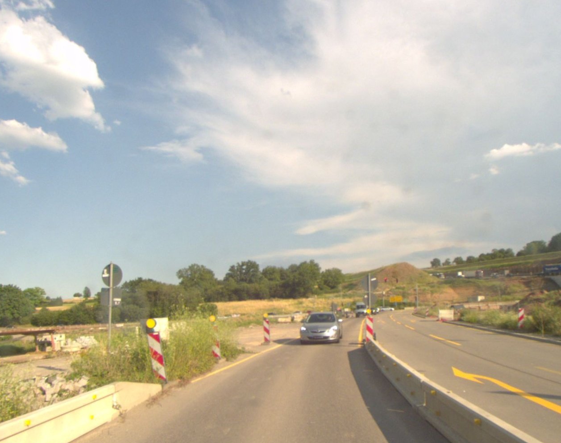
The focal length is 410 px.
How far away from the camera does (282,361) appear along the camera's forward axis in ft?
42.5

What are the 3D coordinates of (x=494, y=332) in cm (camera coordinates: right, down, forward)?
(1197, 616, 2206)

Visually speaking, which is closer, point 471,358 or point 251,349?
point 471,358

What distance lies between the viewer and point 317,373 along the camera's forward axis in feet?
33.6

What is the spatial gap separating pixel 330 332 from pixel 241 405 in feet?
39.5

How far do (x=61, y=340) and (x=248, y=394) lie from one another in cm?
1576

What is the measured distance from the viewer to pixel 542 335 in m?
18.5

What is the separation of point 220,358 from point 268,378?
289 centimetres

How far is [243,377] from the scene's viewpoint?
989 centimetres

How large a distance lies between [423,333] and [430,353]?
1003 centimetres

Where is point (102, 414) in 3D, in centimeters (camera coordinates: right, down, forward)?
(-258, 273, 535)

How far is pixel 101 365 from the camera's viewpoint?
7405 mm

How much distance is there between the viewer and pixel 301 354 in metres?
14.6

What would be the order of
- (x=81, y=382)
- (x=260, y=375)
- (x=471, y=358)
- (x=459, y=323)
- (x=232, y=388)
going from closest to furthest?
(x=81, y=382), (x=232, y=388), (x=260, y=375), (x=471, y=358), (x=459, y=323)

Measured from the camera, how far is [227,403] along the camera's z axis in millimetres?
6916

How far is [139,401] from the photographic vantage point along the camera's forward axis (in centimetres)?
651

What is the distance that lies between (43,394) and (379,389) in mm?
6154

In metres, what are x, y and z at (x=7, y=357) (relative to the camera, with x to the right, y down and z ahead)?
(-12.31, 6.02, 17.26)

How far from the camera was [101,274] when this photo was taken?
10319 millimetres

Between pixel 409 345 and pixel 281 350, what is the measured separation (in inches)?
219

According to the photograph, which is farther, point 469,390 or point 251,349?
point 251,349

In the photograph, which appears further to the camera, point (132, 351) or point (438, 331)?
point (438, 331)

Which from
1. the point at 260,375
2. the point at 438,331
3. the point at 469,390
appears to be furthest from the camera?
the point at 438,331
